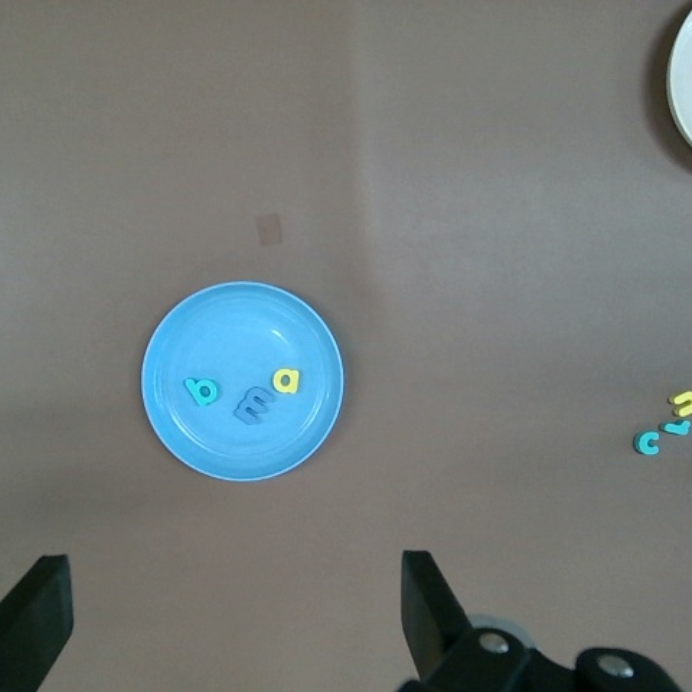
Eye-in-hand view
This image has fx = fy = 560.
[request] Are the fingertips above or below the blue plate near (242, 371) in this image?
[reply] The fingertips appear below the blue plate near (242, 371) in the image.
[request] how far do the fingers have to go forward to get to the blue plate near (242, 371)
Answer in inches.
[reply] That'd be 16.0 inches.
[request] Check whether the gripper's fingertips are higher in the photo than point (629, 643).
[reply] Yes.
